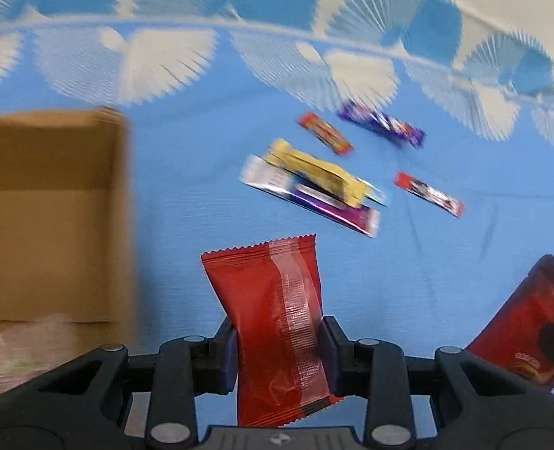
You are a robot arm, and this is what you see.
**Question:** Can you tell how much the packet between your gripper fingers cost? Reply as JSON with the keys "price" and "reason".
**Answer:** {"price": null, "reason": "I can't tell what the packet cost from the photo."}

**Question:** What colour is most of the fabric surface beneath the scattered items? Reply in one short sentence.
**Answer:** Most of the fabric is blue.

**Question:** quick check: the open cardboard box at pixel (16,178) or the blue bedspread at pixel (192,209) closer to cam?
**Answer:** The open cardboard box

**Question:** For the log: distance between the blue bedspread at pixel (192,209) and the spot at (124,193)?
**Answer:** 5.7 inches

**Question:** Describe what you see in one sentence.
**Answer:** My black gripper is around a red packet above a blue patterned cloth, with several small colourful wrapped items lying beyond it and a brown box on the left.

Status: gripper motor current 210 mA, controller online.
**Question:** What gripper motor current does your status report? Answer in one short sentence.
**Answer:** The gripper motor current is 210 mA.

